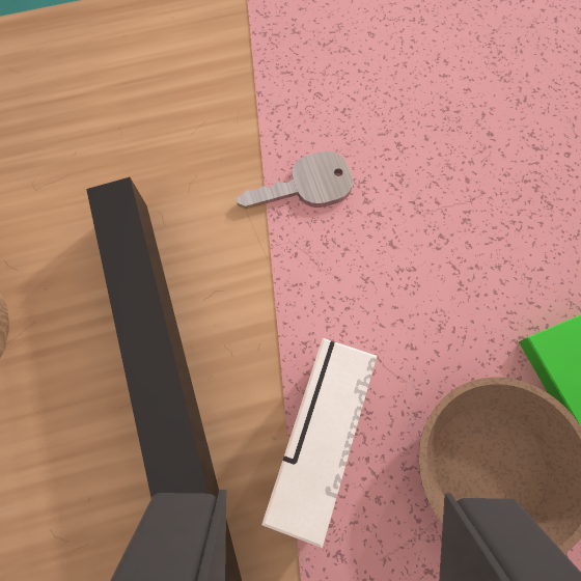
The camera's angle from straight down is 19 deg.
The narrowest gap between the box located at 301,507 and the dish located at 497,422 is 2.3 cm.
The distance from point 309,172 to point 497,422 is 12.6 cm.
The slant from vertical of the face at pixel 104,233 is 90 deg.
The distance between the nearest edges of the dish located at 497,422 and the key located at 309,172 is 9.2 cm.
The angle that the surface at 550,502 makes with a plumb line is 30 deg.
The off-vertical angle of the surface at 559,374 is 90 deg.
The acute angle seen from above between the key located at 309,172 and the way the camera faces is 75 deg.
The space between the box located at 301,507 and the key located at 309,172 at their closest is 6.7 cm.
